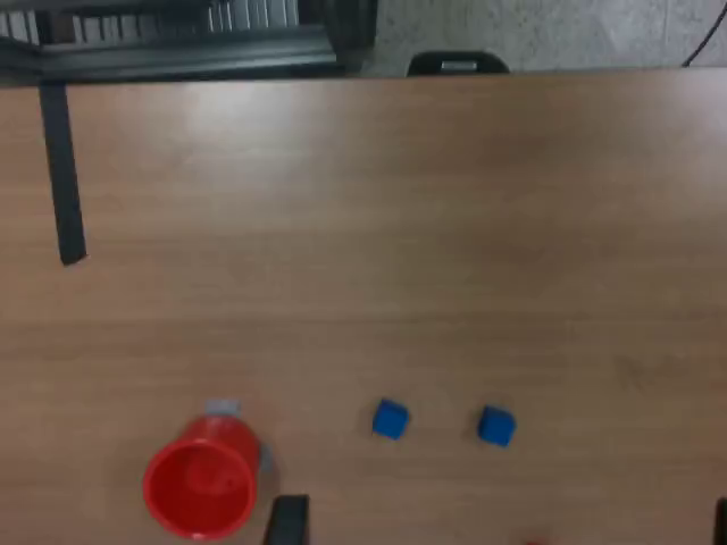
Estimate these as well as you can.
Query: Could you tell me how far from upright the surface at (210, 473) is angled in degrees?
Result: 89
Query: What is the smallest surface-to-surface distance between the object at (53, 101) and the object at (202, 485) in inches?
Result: 7
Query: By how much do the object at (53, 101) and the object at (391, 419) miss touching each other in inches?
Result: 12
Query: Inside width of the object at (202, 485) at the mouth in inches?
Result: 3
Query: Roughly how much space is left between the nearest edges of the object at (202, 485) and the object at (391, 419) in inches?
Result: 4
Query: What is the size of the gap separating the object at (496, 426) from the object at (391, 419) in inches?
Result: 3
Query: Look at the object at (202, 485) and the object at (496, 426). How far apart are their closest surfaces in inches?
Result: 8
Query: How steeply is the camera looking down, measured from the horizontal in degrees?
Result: 79
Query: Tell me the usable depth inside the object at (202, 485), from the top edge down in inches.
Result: 3
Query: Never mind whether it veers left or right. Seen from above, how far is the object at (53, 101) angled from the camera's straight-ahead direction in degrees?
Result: 4
